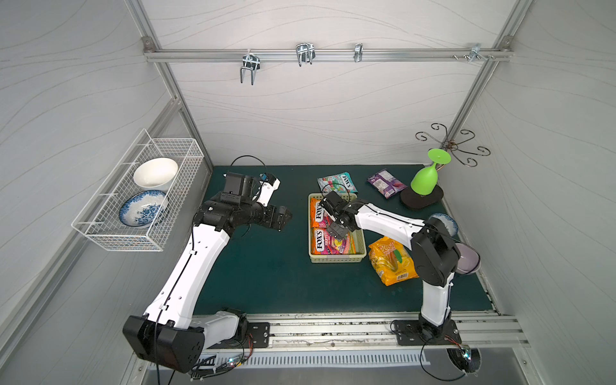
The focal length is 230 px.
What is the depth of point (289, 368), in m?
0.699
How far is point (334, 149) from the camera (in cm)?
120.7
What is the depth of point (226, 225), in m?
0.485
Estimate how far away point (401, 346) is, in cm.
73.7
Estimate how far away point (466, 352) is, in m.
0.729
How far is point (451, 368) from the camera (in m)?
0.703
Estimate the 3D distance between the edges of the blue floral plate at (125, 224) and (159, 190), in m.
0.117
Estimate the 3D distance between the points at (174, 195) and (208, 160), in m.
0.590
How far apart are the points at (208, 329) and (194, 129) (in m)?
0.861
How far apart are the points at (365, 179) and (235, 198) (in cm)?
77.6
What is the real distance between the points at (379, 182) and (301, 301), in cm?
65.5
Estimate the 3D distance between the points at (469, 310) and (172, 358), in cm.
87.7
